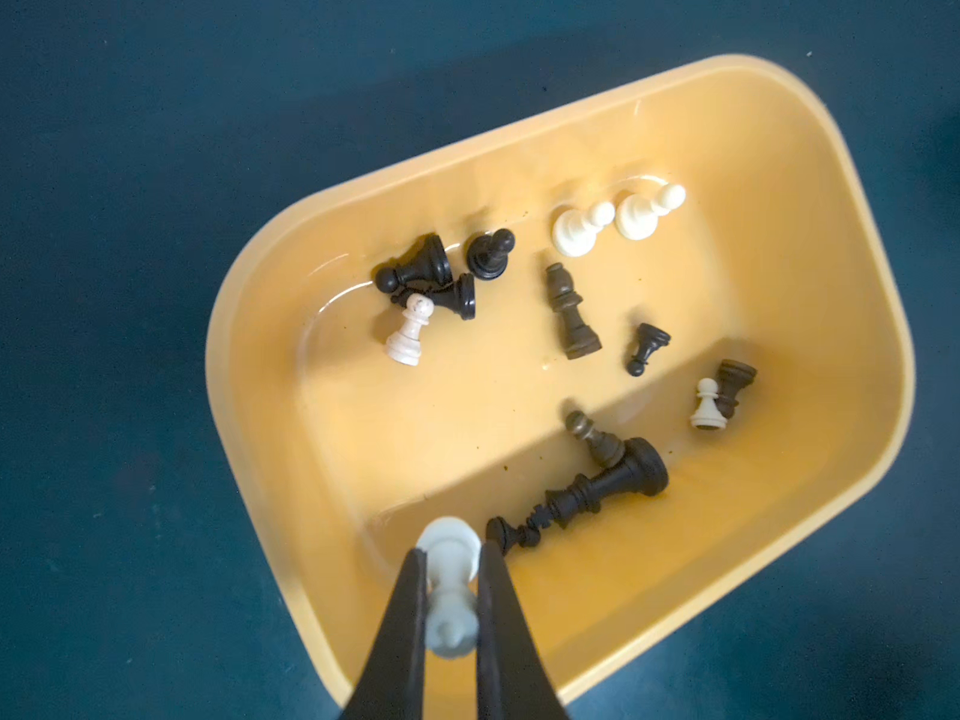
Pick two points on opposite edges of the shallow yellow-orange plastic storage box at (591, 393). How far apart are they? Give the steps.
Physical size ~ 23.8 cm
Edge pixels: (250, 516), (894, 286)
Size in pixels = sqrt((894 - 250)**2 + (516 - 286)**2) = 684 px
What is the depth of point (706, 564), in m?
0.141
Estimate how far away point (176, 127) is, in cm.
16.8
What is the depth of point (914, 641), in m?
0.235
